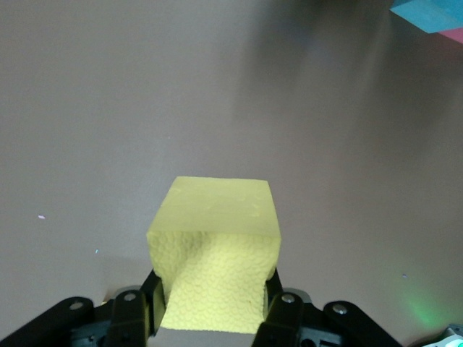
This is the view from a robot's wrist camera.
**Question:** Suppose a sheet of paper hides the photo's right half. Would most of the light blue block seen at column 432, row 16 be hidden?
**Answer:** yes

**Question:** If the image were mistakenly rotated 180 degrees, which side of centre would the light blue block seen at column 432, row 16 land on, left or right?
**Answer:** left

